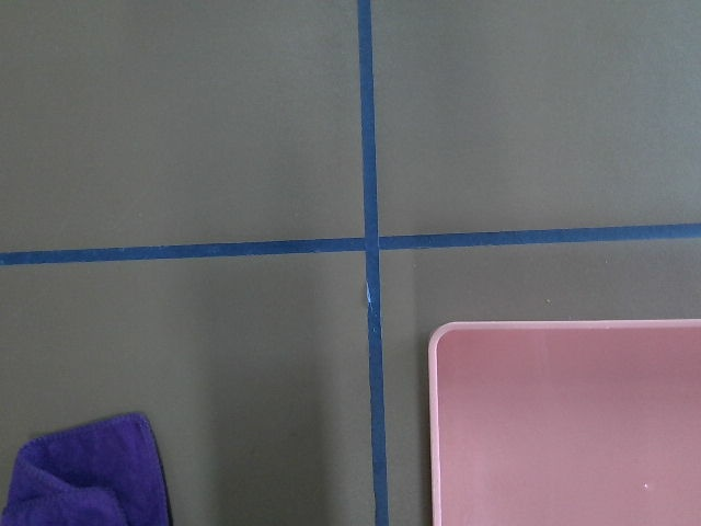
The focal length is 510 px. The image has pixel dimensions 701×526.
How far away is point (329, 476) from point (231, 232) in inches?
7.67

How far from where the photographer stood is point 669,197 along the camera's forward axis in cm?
36.7

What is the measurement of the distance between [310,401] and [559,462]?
183 mm

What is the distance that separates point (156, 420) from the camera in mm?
383

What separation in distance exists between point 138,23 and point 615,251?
40.3 cm

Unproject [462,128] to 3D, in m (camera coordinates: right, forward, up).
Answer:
(0.083, 0.379, 0.099)

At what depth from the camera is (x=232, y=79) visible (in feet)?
1.283

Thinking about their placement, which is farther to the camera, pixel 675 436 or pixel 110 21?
pixel 110 21

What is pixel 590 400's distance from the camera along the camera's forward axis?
14.17 inches

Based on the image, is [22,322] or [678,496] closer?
[678,496]

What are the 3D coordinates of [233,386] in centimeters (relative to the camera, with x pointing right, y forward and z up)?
(-8.8, 38.0, -9.4)

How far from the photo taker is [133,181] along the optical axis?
392mm

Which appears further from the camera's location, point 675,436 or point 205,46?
point 205,46

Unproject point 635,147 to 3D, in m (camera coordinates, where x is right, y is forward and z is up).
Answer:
(0.208, 0.371, 0.084)

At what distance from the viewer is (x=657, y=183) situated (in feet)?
1.208

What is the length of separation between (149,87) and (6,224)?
0.156 metres

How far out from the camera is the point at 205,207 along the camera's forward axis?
38.8cm

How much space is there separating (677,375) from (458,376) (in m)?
0.154

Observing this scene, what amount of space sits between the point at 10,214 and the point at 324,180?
9.81 inches

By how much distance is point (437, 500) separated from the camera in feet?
1.186

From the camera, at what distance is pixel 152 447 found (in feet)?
1.238
